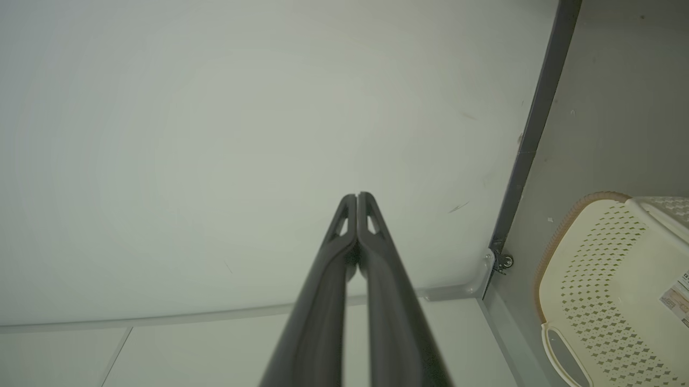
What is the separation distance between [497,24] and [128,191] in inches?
32.39

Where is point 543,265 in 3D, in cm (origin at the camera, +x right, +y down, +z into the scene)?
(33.0, 12.2, 43.5)

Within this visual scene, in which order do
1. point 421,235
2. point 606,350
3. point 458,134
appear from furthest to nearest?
point 421,235 → point 458,134 → point 606,350

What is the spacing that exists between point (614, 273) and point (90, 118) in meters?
0.989

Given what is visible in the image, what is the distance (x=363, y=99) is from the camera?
51.4cm

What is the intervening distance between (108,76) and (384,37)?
490 millimetres

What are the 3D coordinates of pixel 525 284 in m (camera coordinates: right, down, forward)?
(0.488, 0.248, 0.706)

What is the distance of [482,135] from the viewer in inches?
22.94

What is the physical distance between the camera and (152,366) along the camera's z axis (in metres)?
0.749

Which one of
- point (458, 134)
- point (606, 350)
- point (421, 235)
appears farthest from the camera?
point (421, 235)

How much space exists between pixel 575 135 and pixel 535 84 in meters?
0.127

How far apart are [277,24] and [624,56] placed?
0.555 metres

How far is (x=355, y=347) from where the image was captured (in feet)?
2.422

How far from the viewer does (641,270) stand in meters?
0.395

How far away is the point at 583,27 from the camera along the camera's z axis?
1.502 feet

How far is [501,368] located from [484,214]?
402mm

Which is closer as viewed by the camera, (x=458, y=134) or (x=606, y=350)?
(x=606, y=350)

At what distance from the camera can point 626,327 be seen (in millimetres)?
413

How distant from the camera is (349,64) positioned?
1.556ft

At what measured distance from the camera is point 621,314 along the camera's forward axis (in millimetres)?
425

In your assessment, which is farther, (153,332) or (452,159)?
(153,332)

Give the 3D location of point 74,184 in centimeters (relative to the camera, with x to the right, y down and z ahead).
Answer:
(-60.2, -1.8, 57.2)
